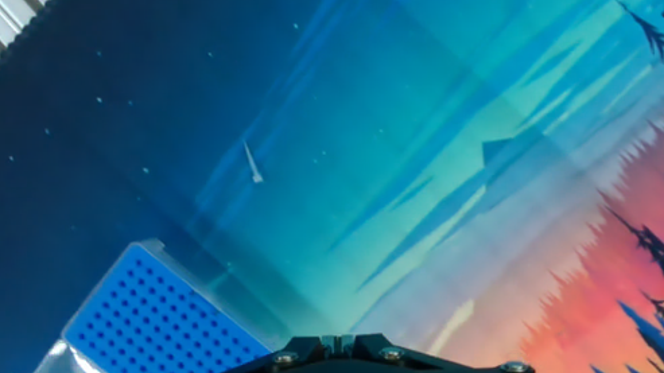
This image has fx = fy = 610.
1. Tell me the distance from the viewpoint to pixel <593, 84>. Report lengths in cm. Answer in JSON.
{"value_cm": 41.2}
2. Are the camera and pixel <230, 111> separated by more than 18 centimeters? Answer in JSON.
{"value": true}
3. How far from the camera would you say pixel <226, 194> is, in cm? Answer in JSON.
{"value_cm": 43.3}
4. depth from camera for pixel <78, 27>
Report lengths in cm. Answer in JSON.
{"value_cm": 43.9}
